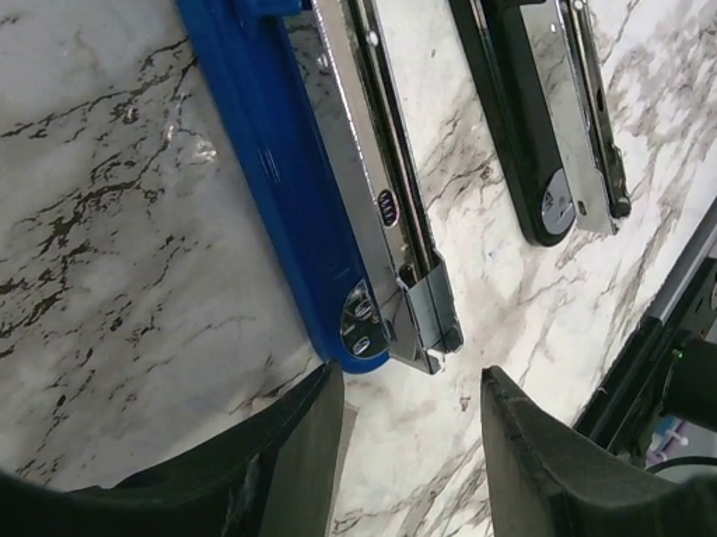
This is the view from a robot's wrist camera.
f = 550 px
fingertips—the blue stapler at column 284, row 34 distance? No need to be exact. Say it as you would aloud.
nine centimetres
